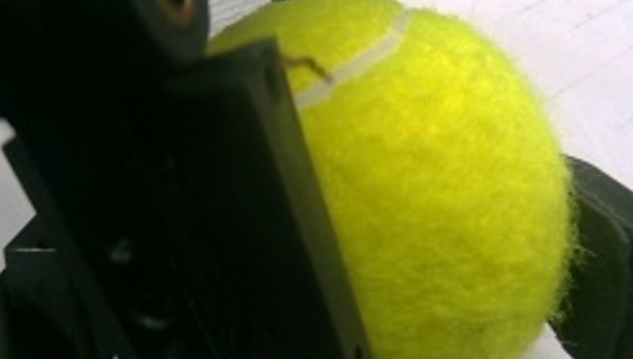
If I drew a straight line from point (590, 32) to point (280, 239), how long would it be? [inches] 11.2 in
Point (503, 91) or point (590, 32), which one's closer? point (503, 91)
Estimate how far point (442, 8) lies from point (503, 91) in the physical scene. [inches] 10.6 in
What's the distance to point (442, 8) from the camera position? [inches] 12.3 in
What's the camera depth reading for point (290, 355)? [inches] 2.4 in
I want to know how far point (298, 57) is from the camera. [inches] 2.4 in
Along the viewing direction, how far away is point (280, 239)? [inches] 2.2 in
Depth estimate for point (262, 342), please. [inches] 2.5 in
